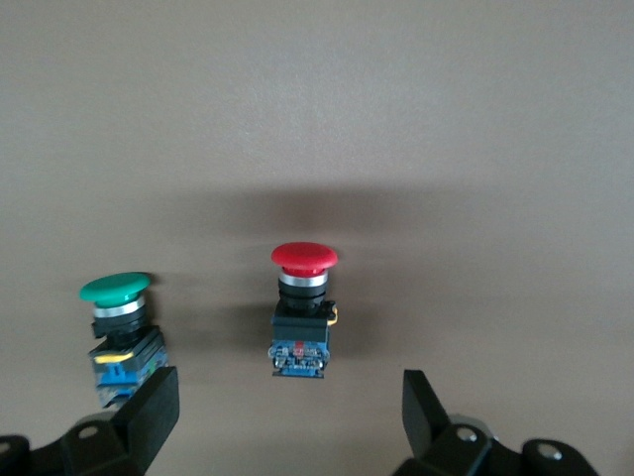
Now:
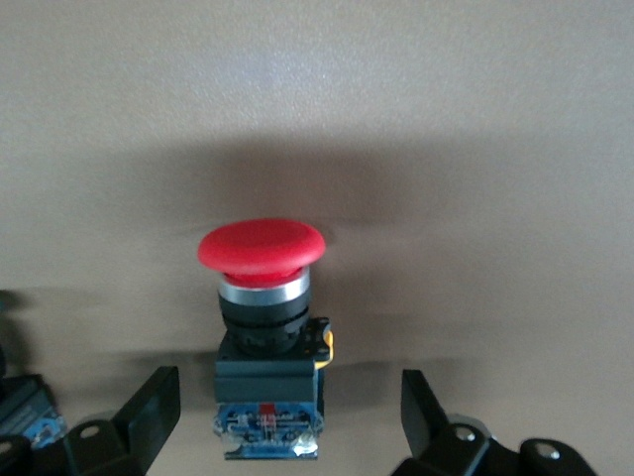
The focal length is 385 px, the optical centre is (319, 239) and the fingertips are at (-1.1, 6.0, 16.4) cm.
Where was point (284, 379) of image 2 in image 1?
[310, 328]
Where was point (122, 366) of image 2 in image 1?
[210, 323]
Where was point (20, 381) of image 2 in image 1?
[149, 328]
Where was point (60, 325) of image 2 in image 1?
[176, 296]
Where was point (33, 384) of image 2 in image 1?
[155, 331]
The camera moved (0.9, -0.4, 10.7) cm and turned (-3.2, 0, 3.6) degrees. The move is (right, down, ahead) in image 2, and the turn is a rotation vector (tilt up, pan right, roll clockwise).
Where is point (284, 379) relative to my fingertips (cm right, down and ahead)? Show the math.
Match in image 1: (310, 328)
Lens distortion: small
Corrected for the turn = (310, 328) rotated by (3.2, 0, -3.6) degrees = (315, 306)
Disparity in y = 306 - 379 = -73 px
Pixels from centre = 306 - 239 = 67 px
Depth = (focal length * move down - pixels from centre * move ahead) / disparity = (385 * (-0.4) - 67 * 10.7) / (-73) = (-154 - 716.9) / (-73) = -870.9 / (-73) = 11.9 cm
Right of the camera = (x - centre x) * depth / focal length = (284 - 319) * 11.9 / 385 = -1.1 cm
Down from the camera = (y - centre y) * depth / focal length = (379 - 239) * 11.9 / 385 = 4.3 cm
Offset = (right, down, depth) - fingertips = (-1.1, 4.3, 11.9) - (-1.1, 6.0, 16.4) = (0.0, -1.7, -4.5) cm
Is that point where the fingertips would close? no
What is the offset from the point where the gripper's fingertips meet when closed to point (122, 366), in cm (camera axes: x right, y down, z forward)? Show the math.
Match in image 1: (210, 323)
Lens distortion: small
Corrected for the turn = (210, 323) rotated by (3.2, 0, -3.6) degrees = (216, 307)
Disparity in x = 216 - 122 = 94 px
Pixels from centre = 216 - 319 = -103 px
Depth = (focal length * move right - pixels from centre * move ahead) / disparity = (385 * 0.9 - (-103) * 10.7) / 94 = (346.5 - (-1102.1)) / 94 = 1448.6 / 94 = 15.4 cm
Right of the camera = (x - centre x) * depth / focal length = (122 - 319) * 15.4 / 385 = -7.9 cm
Down from the camera = (y - centre y) * depth / focal length = (366 - 239) * 15.4 / 385 = 5.1 cm
Offset = (right, down, depth) - fingertips = (-7.9, 5.1, 15.4) - (-1.1, 6.0, 16.4) = (-6.8, -0.9, -1.0) cm
Is that point where the fingertips would close? no
